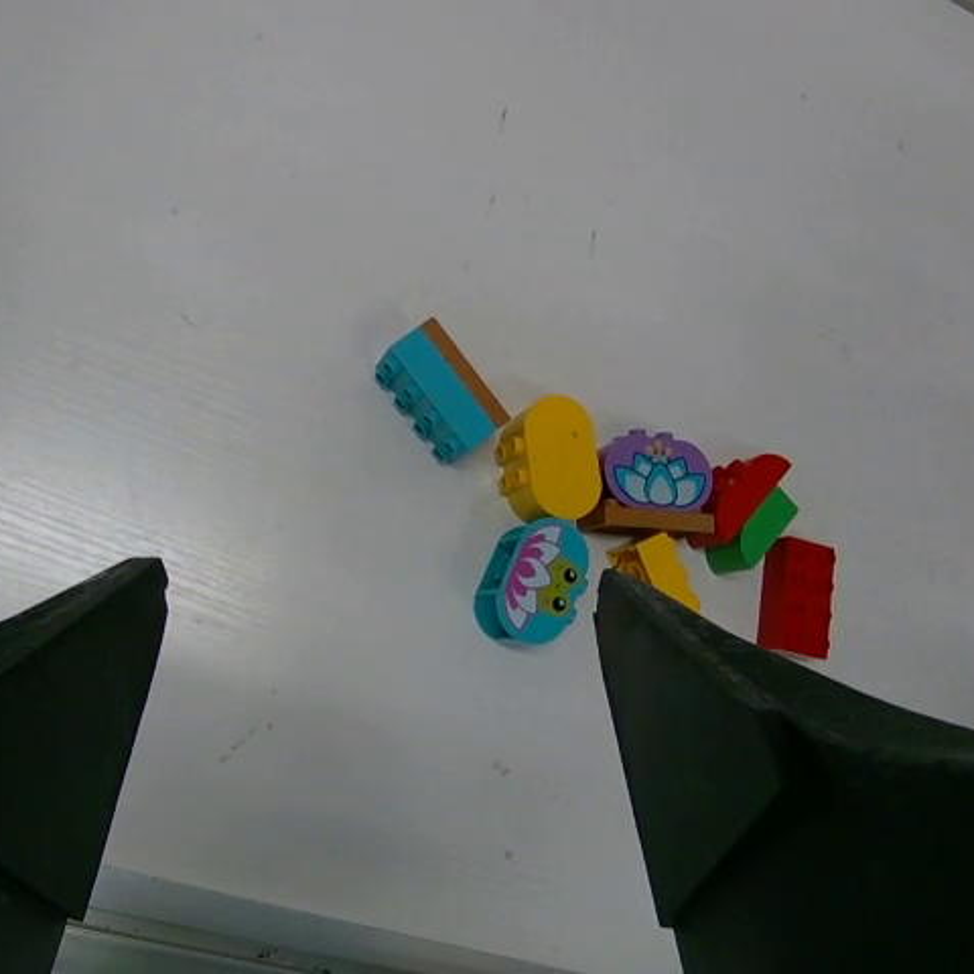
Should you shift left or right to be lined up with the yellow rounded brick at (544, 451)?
Right

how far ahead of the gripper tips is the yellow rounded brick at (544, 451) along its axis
0.182 meters

